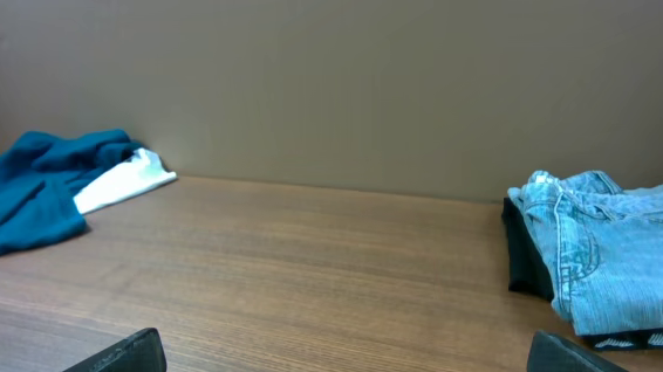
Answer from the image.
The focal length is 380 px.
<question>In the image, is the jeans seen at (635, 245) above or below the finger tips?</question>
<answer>Above.</answer>
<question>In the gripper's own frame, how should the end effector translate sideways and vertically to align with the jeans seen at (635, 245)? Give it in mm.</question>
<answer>Right: 267 mm, down: 109 mm.</answer>
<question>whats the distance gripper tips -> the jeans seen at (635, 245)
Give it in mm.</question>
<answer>Approximately 377 mm.</answer>
